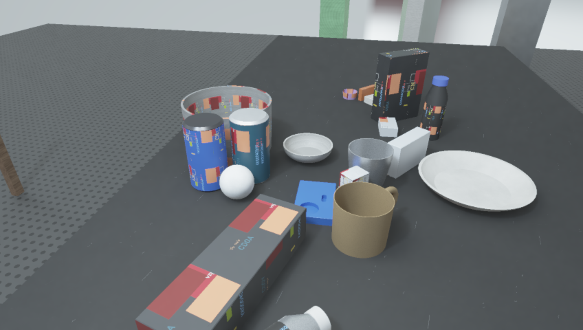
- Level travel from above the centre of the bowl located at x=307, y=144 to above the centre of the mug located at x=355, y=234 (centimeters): 24.6cm
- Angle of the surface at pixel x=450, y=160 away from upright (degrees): 51°
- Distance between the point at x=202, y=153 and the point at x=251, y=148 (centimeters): 7.9cm
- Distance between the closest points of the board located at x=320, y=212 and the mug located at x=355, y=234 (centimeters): 0.6cm
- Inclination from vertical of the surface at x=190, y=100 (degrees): 2°
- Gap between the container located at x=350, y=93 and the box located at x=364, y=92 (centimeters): 0.9cm
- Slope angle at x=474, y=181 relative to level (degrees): 0°
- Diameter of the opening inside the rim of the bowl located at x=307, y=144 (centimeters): 9.1cm
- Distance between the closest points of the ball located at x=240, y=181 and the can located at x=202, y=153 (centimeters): 0.6cm
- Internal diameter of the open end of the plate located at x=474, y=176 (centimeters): 17.7cm
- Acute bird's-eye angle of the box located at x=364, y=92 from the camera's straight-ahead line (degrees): 52°
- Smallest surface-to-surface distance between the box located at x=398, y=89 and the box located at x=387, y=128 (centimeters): 0.6cm
